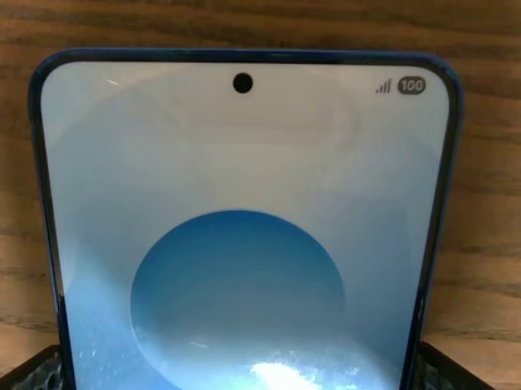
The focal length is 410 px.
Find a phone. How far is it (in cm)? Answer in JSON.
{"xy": [244, 164], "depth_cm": 7.3}
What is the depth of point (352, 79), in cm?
6.8
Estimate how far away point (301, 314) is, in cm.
8.2
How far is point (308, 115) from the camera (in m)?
0.070
